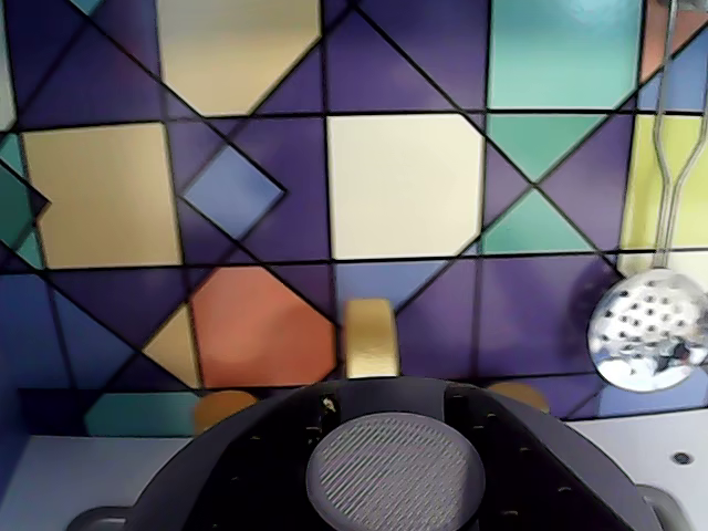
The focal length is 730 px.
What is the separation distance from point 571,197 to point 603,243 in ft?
0.09

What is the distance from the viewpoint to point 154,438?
339 mm

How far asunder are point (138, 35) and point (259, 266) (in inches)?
4.19

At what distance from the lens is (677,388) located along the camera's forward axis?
33.8 centimetres

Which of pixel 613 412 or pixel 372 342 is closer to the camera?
pixel 372 342

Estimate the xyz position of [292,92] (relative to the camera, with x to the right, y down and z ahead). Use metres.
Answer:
(-0.034, -0.067, 0.286)

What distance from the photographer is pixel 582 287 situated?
325 millimetres

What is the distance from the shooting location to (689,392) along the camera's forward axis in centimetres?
33.6

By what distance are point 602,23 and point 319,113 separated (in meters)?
0.12

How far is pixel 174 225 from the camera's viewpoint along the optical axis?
30.5 cm

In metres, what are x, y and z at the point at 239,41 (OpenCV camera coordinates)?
(-0.054, -0.086, 0.278)

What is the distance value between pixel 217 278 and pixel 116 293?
0.05 meters

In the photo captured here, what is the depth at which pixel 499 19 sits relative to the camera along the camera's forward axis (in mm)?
279

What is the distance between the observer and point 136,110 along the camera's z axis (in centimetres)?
28.6

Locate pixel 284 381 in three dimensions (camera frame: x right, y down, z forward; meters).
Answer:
(-0.044, 0.055, 0.336)

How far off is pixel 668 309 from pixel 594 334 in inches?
1.37

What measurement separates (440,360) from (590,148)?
11.6 cm

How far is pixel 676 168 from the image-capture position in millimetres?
306

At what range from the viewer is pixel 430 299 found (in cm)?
32.4
